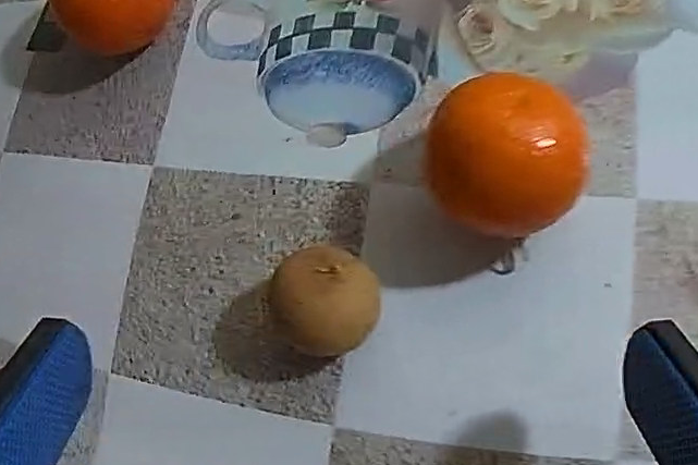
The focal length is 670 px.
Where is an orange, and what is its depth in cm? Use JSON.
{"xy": [505, 154], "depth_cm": 13.2}
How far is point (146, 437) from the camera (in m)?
0.161
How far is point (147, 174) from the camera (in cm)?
19.1
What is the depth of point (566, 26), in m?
0.170
